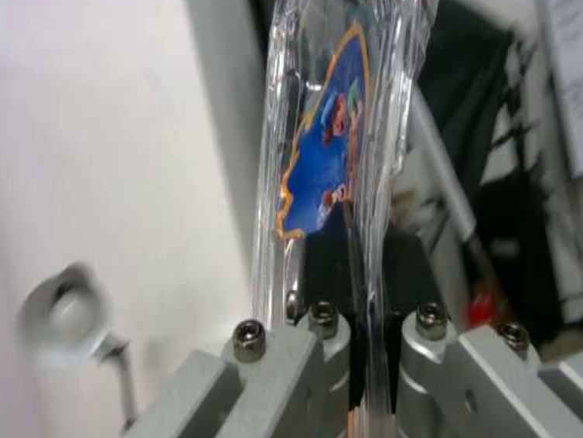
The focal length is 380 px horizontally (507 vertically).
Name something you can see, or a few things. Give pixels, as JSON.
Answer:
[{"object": "container", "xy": [338, 124]}]

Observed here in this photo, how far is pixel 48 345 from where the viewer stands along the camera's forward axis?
647mm

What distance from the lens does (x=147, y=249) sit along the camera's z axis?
0.919m

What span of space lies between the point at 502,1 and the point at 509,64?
127.8 cm

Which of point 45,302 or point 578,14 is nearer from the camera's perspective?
point 45,302

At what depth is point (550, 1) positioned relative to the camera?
185.6cm

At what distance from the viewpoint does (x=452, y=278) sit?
2099 mm

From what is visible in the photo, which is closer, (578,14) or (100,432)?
(100,432)

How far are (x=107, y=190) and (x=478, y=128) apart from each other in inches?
39.91

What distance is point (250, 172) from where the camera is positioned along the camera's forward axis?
2.837 ft

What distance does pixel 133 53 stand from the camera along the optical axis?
848 mm

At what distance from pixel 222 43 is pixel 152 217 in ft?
1.110

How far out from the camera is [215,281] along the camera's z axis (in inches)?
32.97

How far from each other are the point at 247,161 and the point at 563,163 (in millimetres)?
2009

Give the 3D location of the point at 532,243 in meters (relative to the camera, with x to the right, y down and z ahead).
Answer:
(1.353, 0.104, 1.988)

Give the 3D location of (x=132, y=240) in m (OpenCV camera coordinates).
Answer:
(-0.379, 0.038, 0.937)

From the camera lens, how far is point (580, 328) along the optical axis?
6.742 feet

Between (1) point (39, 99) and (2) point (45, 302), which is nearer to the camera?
(2) point (45, 302)
